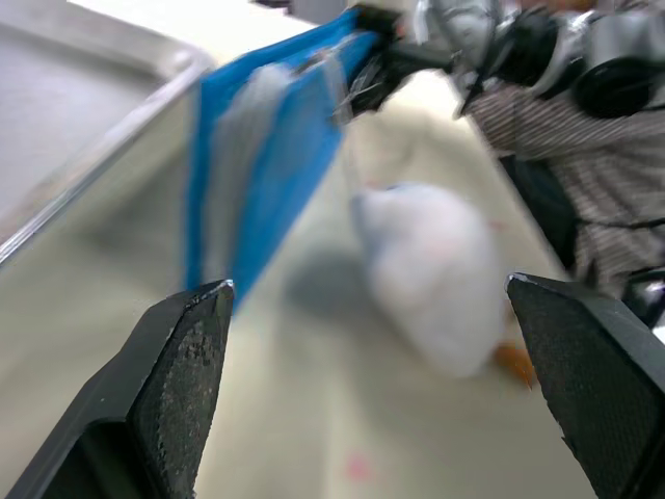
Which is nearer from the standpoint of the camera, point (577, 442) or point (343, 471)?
point (577, 442)

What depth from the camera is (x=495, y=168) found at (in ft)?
1.345

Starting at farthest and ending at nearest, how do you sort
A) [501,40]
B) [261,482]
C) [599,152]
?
[599,152]
[501,40]
[261,482]

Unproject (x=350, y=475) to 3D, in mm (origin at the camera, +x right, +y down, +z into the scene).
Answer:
(5, 69, 124)

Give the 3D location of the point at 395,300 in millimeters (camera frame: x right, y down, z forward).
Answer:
(23, 18, 151)

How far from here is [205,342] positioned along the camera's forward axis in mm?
79

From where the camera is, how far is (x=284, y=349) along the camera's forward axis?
0.150 meters

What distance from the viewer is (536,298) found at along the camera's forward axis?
0.088m

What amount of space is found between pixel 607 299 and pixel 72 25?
1.219ft

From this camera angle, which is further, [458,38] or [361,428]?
[458,38]

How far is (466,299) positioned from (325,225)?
9.2 centimetres

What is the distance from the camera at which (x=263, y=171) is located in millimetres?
135

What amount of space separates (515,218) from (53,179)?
29.5 centimetres

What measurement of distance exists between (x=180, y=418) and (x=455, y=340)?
0.112m

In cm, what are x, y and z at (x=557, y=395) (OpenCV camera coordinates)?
(4.4, 2.8, 7.9)

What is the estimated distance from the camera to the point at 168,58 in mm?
300

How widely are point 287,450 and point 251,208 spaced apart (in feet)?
0.254

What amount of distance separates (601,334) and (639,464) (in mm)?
19

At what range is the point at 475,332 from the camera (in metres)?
0.153

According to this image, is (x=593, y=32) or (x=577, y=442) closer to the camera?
(x=577, y=442)

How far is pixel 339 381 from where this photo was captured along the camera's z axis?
14.7cm

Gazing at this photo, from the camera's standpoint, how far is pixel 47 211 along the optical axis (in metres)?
0.159

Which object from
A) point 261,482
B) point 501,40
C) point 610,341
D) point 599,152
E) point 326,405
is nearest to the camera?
point 610,341
